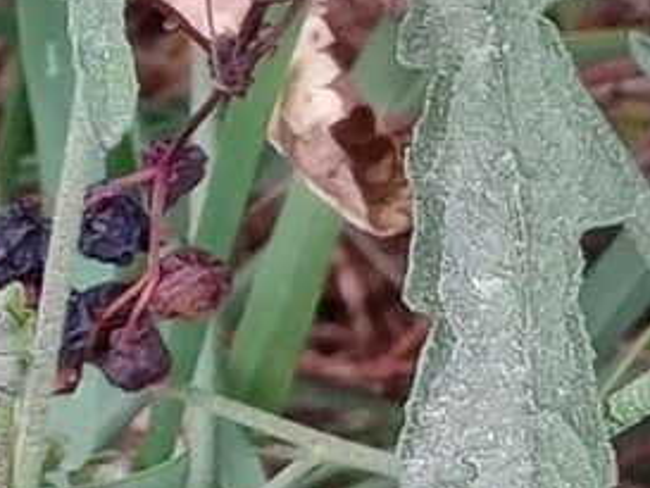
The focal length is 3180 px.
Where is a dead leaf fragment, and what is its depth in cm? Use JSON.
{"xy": [339, 134], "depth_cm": 39.7}
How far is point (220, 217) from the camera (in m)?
0.393
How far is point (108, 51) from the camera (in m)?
0.265
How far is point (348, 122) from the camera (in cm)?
39.7
